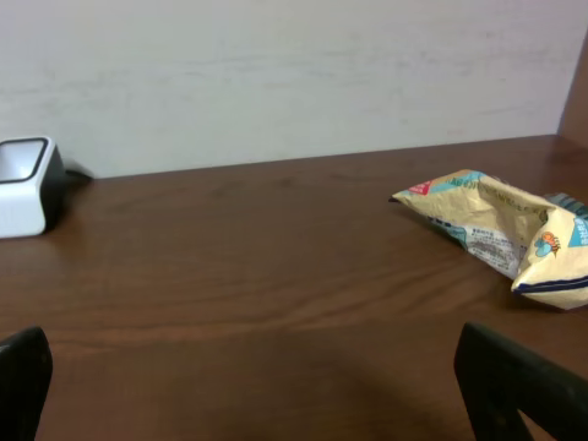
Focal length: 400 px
Input: What's the depth of the yellow snack bag seen at (573,267) in this frame? Answer in meters.
Output: 0.270 m.
Input: right shift needed to reach the yellow snack bag seen at (573,267)? Reply YES or NO.
Output: YES.
